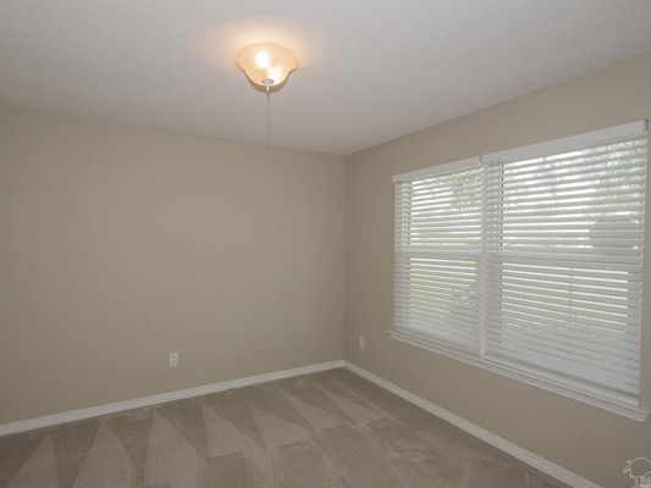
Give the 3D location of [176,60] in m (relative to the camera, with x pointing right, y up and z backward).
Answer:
(-0.85, 1.04, -1.95)

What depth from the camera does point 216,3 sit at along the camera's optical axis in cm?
149

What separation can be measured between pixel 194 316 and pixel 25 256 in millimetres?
1433

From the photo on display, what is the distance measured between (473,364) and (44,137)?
381 centimetres

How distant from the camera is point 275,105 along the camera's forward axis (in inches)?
105

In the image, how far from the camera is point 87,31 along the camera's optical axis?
1.65m

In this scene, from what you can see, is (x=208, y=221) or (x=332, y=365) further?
(x=332, y=365)

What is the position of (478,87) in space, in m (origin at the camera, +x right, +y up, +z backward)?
(1.00, 1.04, -2.41)

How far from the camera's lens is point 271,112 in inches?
111

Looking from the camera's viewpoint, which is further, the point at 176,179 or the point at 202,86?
the point at 176,179

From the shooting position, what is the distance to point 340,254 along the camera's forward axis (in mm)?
4288

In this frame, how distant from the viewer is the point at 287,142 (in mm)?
3656

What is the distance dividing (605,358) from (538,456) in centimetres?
82

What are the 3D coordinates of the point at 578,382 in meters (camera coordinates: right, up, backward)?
(1.53, -0.84, -2.28)

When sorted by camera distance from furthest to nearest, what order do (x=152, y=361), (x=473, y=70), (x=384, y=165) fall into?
(x=384, y=165) > (x=152, y=361) > (x=473, y=70)

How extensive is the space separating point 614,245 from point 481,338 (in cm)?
108

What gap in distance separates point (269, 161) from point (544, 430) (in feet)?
10.5

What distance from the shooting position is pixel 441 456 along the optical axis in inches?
99.3

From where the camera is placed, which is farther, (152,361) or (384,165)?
(384,165)

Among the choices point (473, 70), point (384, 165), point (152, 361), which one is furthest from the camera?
point (384, 165)

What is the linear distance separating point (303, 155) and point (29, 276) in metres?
2.76

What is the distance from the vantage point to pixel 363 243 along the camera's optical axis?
402 cm

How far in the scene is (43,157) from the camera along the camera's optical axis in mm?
2652
